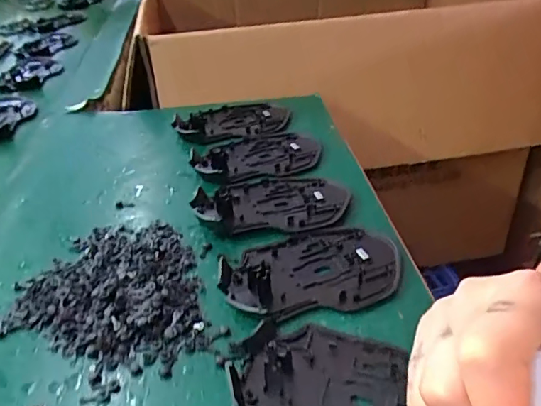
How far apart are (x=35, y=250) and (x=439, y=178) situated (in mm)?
539

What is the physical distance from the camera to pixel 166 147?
47.9 cm

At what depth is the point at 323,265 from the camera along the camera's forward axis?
12.82 inches

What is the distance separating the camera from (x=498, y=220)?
78.9 centimetres

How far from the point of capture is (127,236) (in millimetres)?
354

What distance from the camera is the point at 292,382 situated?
252 mm

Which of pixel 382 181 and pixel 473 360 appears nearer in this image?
pixel 473 360

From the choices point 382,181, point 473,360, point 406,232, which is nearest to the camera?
point 473,360

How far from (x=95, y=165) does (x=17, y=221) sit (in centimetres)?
9.1

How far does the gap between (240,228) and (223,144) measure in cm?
14.1

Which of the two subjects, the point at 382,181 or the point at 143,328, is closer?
the point at 143,328

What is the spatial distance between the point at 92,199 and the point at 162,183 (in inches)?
2.24

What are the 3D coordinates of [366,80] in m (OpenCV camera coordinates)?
(0.111, -0.142, 0.585)

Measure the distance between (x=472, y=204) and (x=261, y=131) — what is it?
1.366 feet

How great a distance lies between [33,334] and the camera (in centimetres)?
28.6

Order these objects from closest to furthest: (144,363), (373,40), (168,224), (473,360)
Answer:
1. (473,360)
2. (144,363)
3. (168,224)
4. (373,40)

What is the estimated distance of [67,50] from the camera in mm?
754

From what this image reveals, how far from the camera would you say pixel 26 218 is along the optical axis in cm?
38.2

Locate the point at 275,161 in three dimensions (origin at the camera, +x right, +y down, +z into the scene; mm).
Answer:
(5, -36, 438)

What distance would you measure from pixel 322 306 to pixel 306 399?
6.3cm

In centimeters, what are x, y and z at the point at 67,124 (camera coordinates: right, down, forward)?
(-20.8, -8.0, 51.7)

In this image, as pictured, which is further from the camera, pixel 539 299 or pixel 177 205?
pixel 177 205

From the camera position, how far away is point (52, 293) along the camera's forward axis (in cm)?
30.3
